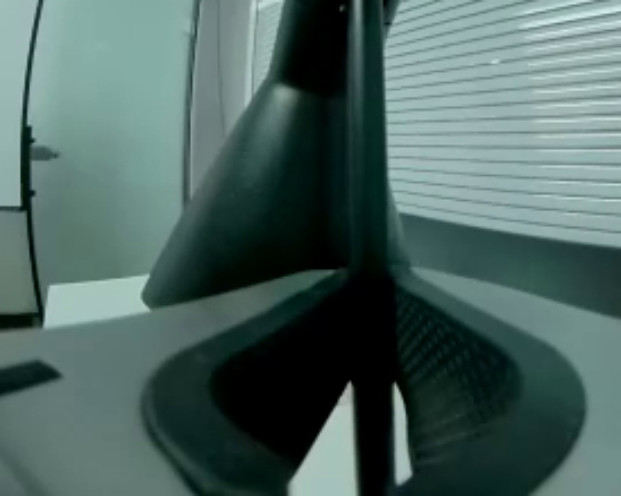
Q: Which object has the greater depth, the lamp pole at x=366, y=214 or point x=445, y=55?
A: Point x=445, y=55 is further away.
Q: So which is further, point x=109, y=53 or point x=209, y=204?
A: Point x=109, y=53 is further.
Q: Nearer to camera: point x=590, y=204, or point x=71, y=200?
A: The nearer one is point x=590, y=204.
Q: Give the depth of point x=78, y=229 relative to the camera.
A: Point x=78, y=229 sits about 176.3 centimetres away.
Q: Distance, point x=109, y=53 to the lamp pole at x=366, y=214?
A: They're about 205.9 centimetres apart.
